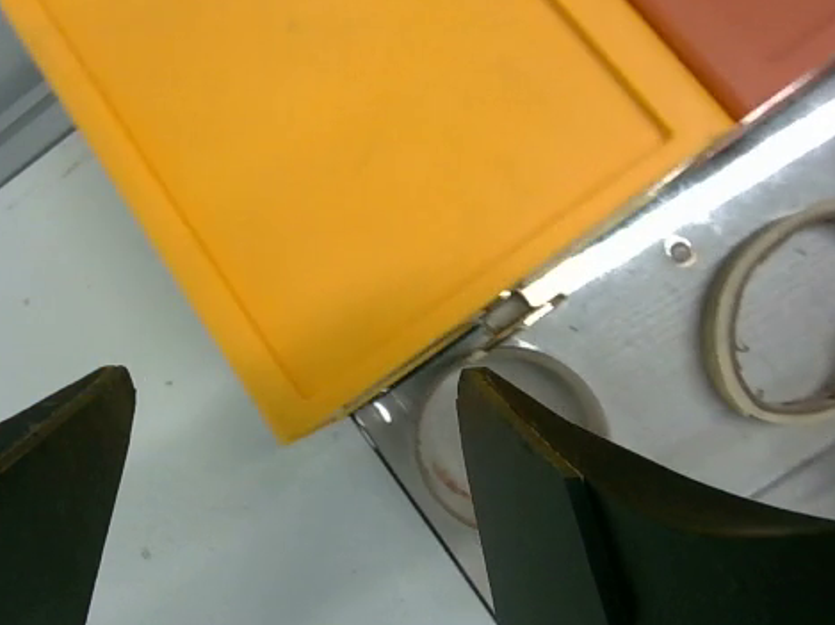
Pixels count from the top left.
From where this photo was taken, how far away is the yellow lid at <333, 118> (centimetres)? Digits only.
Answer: 22.4
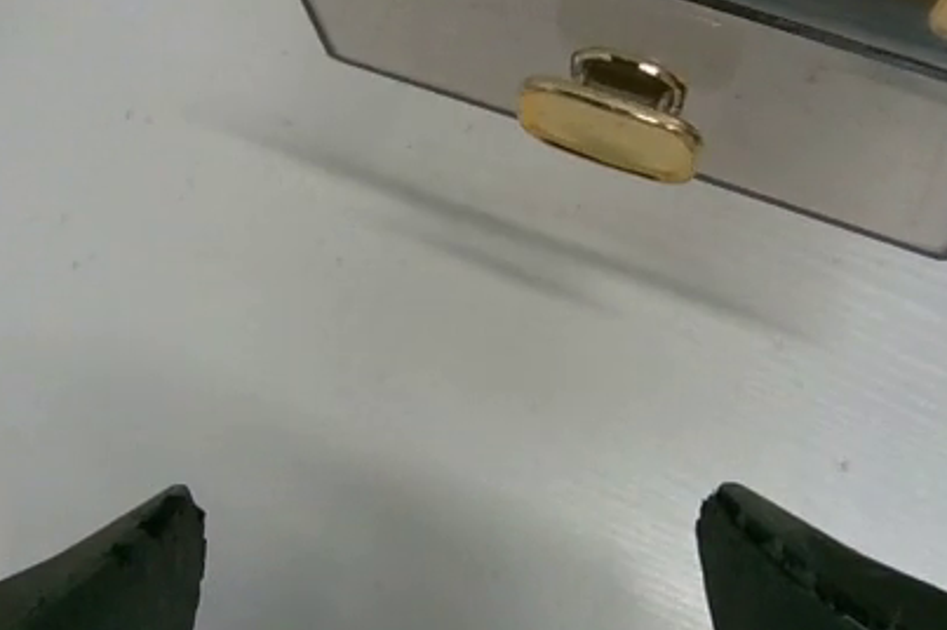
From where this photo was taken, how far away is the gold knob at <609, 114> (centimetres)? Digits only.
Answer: 17.8
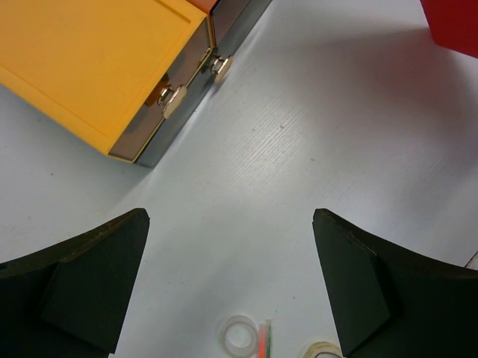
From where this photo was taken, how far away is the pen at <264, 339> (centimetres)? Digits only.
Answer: 39.3
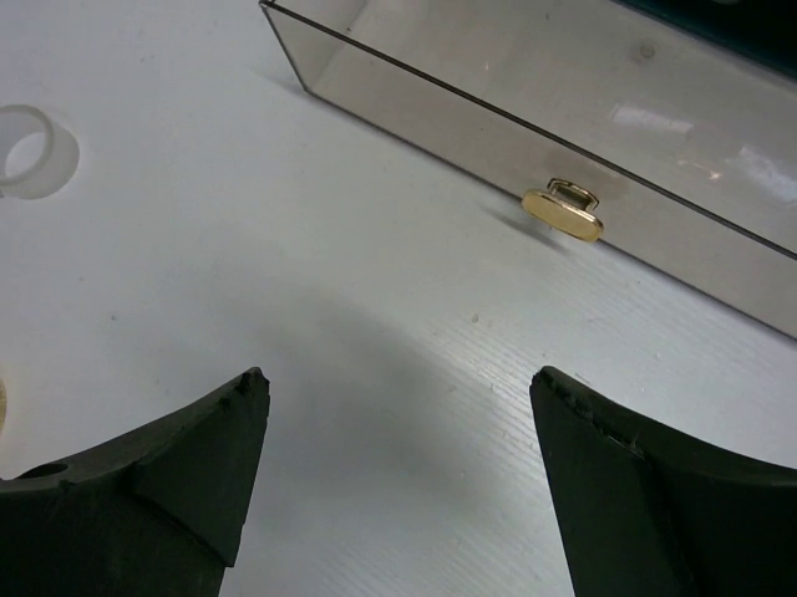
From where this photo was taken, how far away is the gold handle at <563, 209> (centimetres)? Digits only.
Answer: 21.6
